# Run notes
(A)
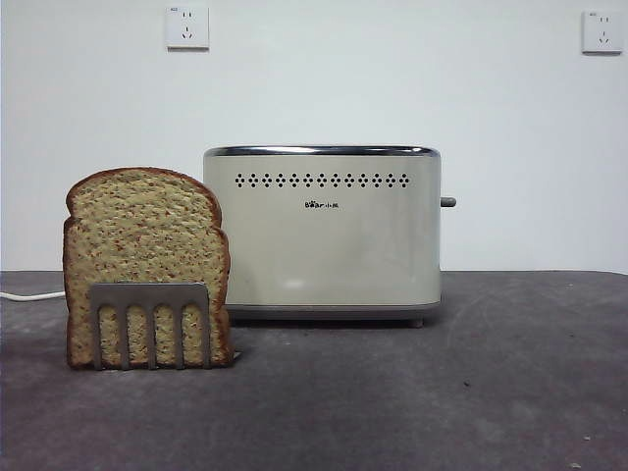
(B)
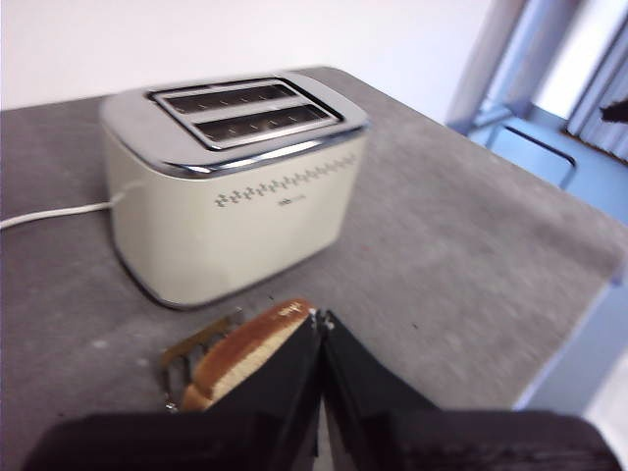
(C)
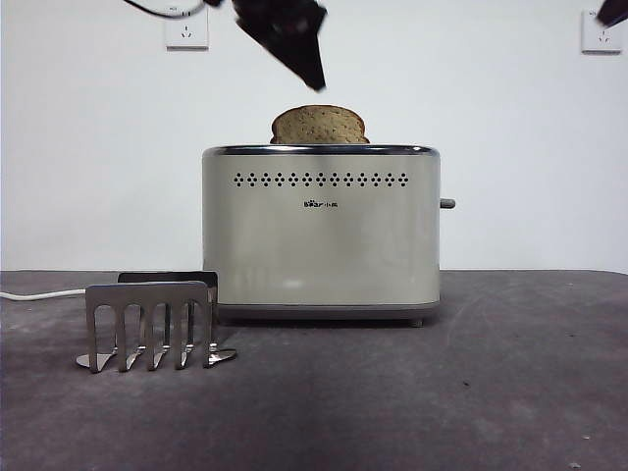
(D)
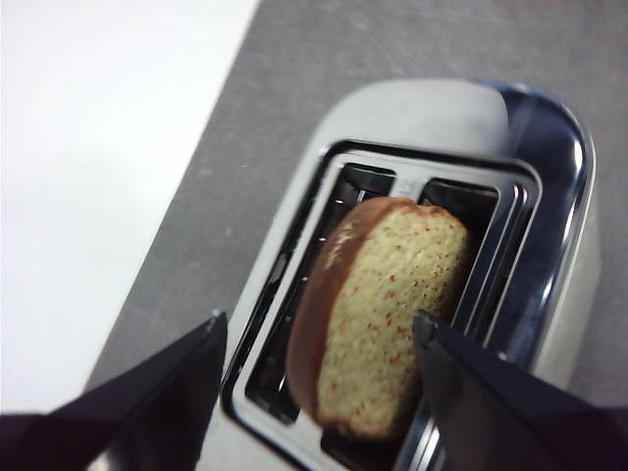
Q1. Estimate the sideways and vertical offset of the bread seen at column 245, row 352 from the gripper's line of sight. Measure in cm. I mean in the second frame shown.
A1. 4.7cm left and 9.3cm down

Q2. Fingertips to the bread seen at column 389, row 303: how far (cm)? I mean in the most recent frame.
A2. 6.9cm

